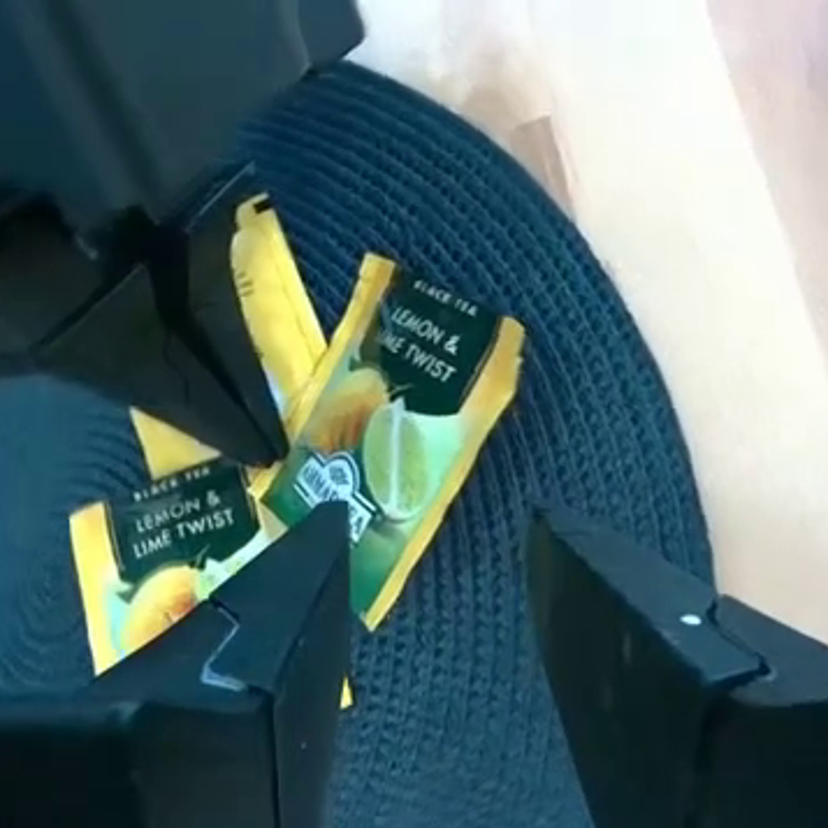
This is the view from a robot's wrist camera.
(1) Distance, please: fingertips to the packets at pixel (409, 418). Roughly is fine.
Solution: 86 mm
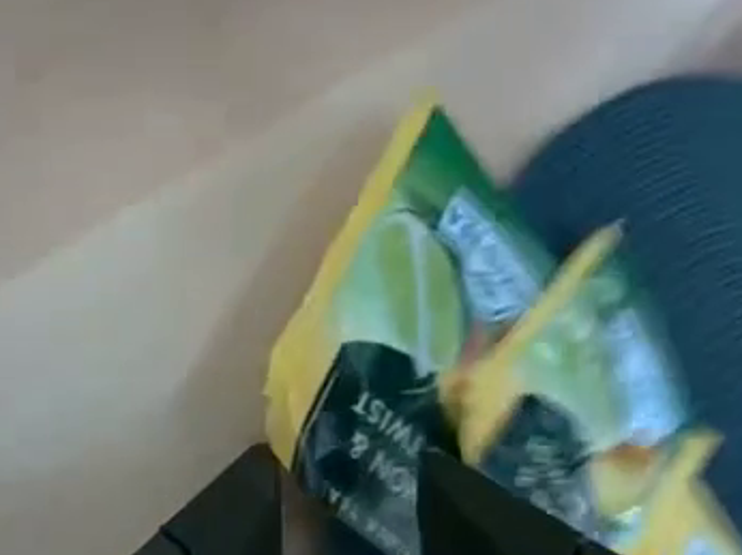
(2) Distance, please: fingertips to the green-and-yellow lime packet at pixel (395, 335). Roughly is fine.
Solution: 24 mm
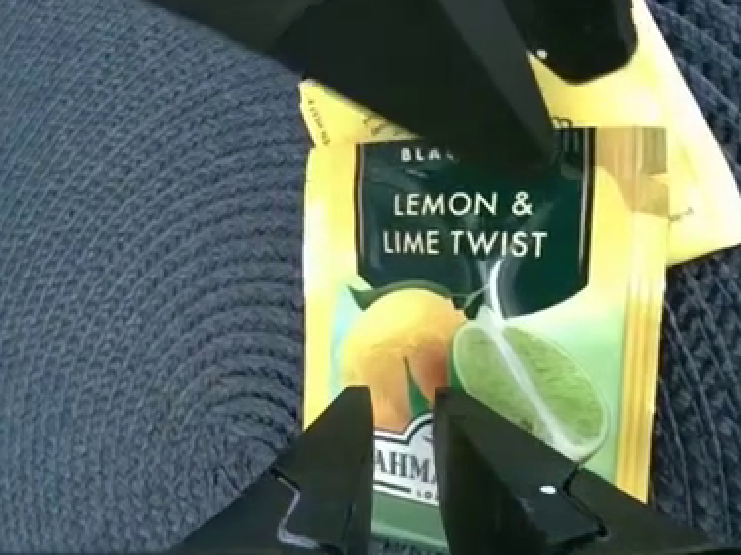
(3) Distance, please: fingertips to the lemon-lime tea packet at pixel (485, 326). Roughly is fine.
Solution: 21 mm
